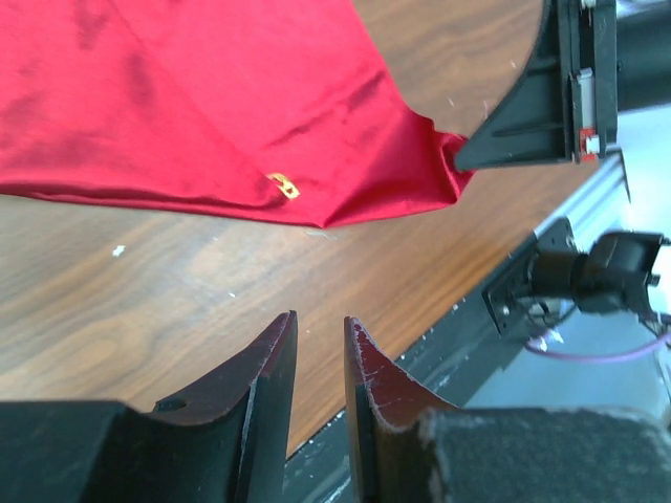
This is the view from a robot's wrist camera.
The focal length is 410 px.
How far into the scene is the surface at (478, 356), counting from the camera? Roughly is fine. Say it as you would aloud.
Forty-nine centimetres.

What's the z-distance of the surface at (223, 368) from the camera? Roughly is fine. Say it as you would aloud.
Nine centimetres.

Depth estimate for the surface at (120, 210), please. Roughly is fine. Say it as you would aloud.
Twenty-eight centimetres.

